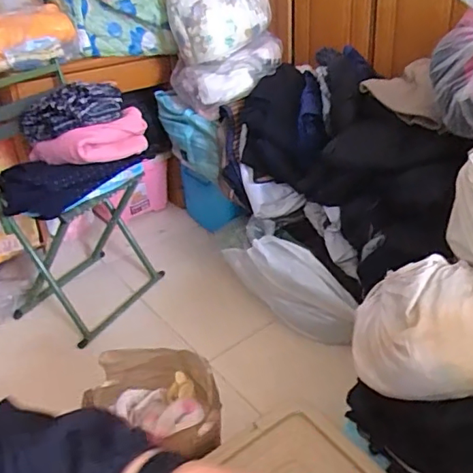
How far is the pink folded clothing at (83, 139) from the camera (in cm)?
132.5
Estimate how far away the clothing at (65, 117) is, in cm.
132.8
